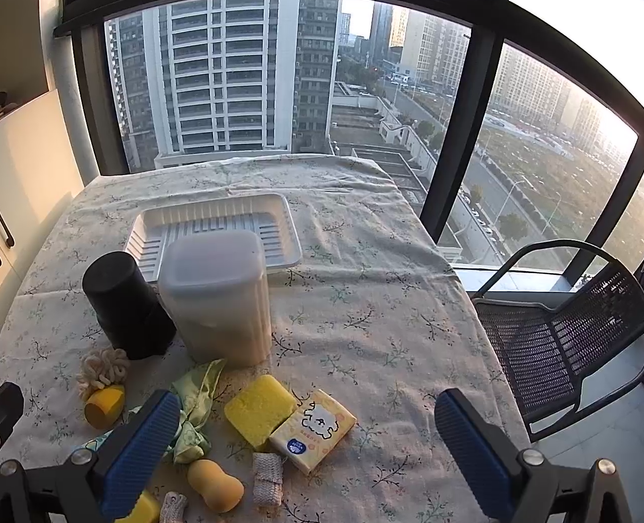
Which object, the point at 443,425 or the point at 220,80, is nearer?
the point at 443,425

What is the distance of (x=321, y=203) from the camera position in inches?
23.54

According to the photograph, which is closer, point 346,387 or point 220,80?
point 346,387

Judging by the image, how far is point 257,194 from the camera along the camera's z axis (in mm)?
550

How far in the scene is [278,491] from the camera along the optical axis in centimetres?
22.3

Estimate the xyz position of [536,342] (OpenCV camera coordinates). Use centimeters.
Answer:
(71.5, 23.7, 82.2)

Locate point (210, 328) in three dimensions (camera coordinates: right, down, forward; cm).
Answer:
(-11.0, 6.4, 28.6)

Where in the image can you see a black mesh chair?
(558, 336)

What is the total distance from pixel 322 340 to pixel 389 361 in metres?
0.088

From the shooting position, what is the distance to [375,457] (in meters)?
0.271

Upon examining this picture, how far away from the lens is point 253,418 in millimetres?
269

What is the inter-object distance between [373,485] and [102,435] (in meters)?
0.289

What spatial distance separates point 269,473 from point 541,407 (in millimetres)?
837

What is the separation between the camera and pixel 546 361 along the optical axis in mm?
768

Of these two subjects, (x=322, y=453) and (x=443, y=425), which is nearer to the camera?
(x=443, y=425)

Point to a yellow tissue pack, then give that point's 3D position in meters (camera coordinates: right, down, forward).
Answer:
(313, 430), at (-0.007, 0.161, 0.266)

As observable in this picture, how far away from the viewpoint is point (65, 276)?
40.4cm

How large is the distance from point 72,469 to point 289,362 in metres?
0.311

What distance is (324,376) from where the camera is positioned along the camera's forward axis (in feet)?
1.110
